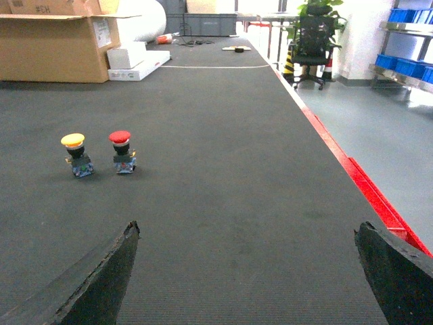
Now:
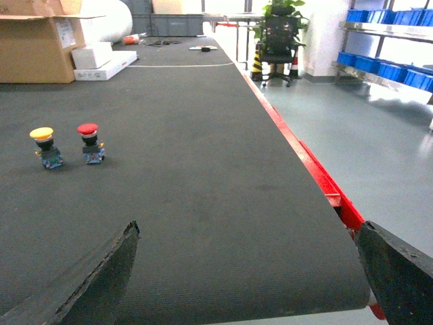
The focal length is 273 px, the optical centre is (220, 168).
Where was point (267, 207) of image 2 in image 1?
[318, 240]
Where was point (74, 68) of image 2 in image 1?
[108, 67]
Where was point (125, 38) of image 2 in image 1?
[158, 38]
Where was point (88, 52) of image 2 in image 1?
[123, 52]
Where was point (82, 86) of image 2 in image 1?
[116, 86]
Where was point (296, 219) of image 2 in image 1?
[355, 258]
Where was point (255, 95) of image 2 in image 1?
[295, 101]
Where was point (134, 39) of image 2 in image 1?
[168, 39]
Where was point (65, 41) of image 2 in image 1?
[101, 41]
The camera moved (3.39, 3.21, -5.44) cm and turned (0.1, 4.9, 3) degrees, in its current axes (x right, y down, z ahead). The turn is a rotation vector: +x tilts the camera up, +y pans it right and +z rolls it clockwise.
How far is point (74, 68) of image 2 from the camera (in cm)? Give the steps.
Same point in image 1: (108, 67)
Lens distortion: small
Without the rotation = (108, 67) rotated by (-0.1, -4.9, -3) degrees = (74, 70)
Disparity in y = 70 - 68 = 2 px, too small to triangulate
Depth ≈ 116.6 cm
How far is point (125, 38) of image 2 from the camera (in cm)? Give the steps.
Same point in image 1: (158, 38)
Lens distortion: small
Without the rotation = (158, 38) rotated by (-0.1, -4.9, -3) degrees = (126, 40)
Disparity in y = 40 - 38 = 2 px, too small to triangulate
Depth ≈ 223.4 cm
